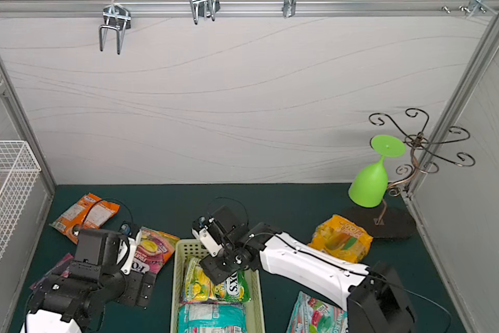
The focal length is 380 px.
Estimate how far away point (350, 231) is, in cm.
106.2
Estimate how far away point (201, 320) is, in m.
0.904
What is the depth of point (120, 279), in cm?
66.1
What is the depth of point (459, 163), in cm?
83.5
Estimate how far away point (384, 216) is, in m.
1.114
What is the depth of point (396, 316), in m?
0.554
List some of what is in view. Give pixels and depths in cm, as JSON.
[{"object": "teal candy bag", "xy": [196, 322], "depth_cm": 90.6}, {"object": "bronze wire glass stand", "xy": [380, 221], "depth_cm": 113.4}, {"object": "green plastic wine glass", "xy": [368, 188], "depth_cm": 92.6}]
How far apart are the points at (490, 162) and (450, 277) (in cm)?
34.9
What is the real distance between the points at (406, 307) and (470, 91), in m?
0.746
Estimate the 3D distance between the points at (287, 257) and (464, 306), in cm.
70.6
